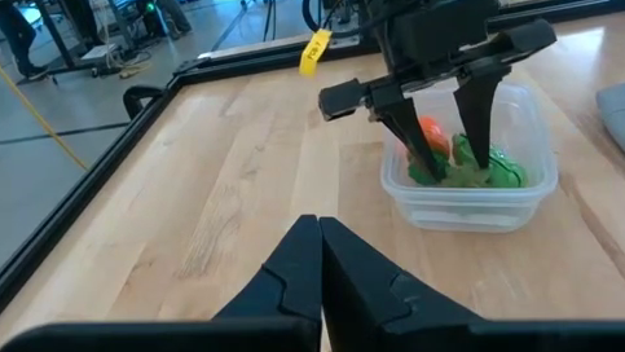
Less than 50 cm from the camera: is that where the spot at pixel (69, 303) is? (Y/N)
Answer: Y
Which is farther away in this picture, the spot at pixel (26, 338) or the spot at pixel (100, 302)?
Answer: The spot at pixel (100, 302)
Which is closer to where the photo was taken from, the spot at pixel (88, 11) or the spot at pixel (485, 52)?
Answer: The spot at pixel (485, 52)
